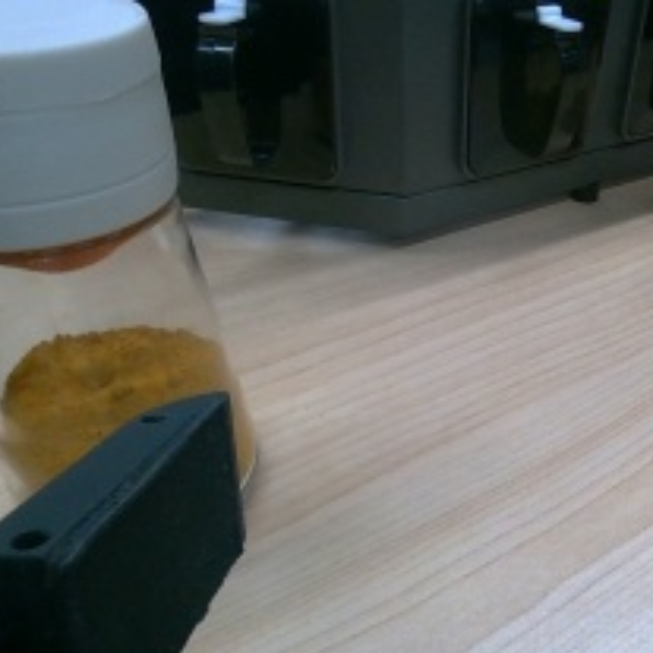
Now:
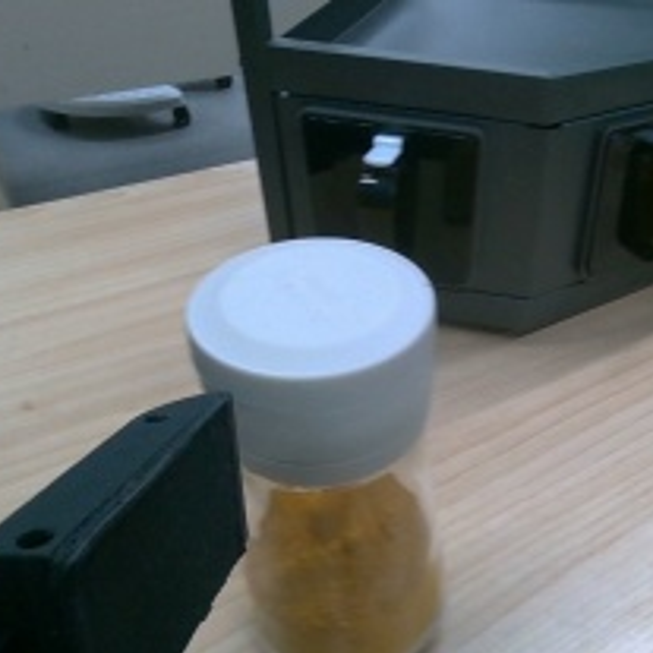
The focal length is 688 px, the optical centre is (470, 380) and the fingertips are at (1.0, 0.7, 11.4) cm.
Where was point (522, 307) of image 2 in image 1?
[398, 208]
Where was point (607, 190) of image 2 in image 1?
[481, 66]
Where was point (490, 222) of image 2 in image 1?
[350, 100]
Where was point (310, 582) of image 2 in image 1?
[72, 429]
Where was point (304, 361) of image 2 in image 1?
out of view
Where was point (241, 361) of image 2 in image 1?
out of view
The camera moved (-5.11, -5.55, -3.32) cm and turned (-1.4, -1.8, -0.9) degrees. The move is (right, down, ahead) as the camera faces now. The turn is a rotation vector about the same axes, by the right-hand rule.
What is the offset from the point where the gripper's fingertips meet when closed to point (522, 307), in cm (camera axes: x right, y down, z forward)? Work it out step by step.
Match in image 1: (398, 208)
Lens distortion: small
Without the rotation = (398, 208) rotated by (1.4, 1.8, 0.9) degrees = (422, 190)
Parallax in y = 190 - 307 = -117 px
Pixels from centre = 190 - 380 = -190 px
Depth = (focal length · move down - pixels from centre · move ahead) / parallax = (688 · (-5.55) - (-190) · (-3.32)) / (-117) = (-3818.4 - 630.8) / (-117) = -4449.2 / (-117) = 38.0 cm
Right of the camera = (x - centre x) · depth / focal length = (522 - 470) · 38.0 / 688 = 2.9 cm
Down from the camera = (y - centre y) · depth / focal length = (307 - 380) · 38.0 / 688 = -4.0 cm
Offset = (right, down, depth) - fingertips = (2.9, -4.0, 38.0) - (1.0, 0.7, 11.4) = (1.9, -4.7, 26.6) cm
Would closing now pinch that exact spot? no
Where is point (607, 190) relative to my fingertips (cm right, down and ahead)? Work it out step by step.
Match in image 1: (481, 66)
Lens distortion: small
Without the rotation = (481, 66) rotated by (1.4, 1.8, 0.9) degrees = (508, 45)
Parallax in y = 45 - 190 = -145 px
Pixels from centre = 45 - 380 = -335 px
Depth = (focal length · move down - pixels from centre · move ahead) / parallax = (688 · (-5.55) - (-335) · (-3.32)) / (-145) = (-3818.4 - 1112.2) / (-145) = -4930.6 / (-145) = 34.0 cm
Right of the camera = (x - centre x) · depth / focal length = (607 - 470) · 34.0 / 688 = 6.8 cm
Down from the camera = (y - centre y) · depth / focal length = (190 - 380) · 34.0 / 688 = -9.4 cm
Offset = (right, down, depth) - fingertips = (6.8, -9.4, 34.0) - (1.0, 0.7, 11.4) = (5.8, -10.1, 22.6) cm
Would closing now pinch that exact spot? no
